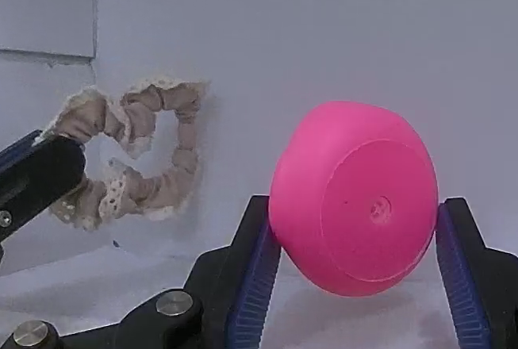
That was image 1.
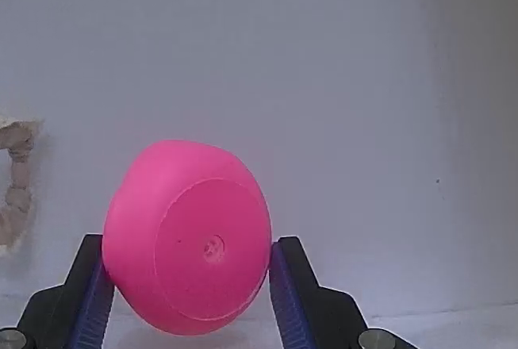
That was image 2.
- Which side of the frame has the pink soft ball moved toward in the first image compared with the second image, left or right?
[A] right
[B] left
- [A] right
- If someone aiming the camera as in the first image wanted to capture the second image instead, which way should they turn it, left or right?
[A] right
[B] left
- [A] right
